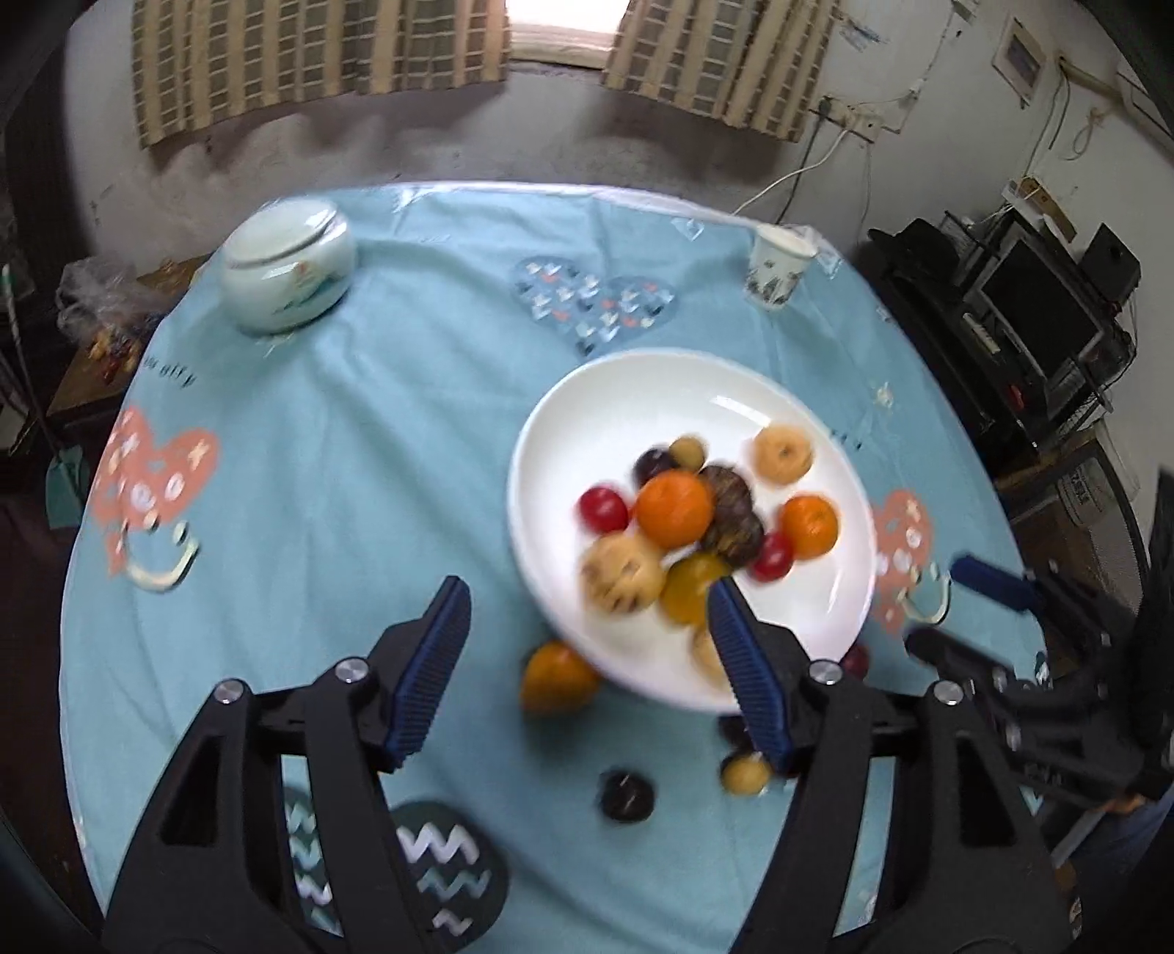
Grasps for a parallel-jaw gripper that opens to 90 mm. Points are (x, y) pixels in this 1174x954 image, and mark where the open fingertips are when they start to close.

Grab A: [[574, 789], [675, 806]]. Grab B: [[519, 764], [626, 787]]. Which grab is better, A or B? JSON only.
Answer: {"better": "A", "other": "finger_hits_object"}

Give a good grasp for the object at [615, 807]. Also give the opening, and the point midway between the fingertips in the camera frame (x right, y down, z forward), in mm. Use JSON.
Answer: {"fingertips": [[601, 835], [650, 760]], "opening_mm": 51, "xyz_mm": [21, 175, 190]}

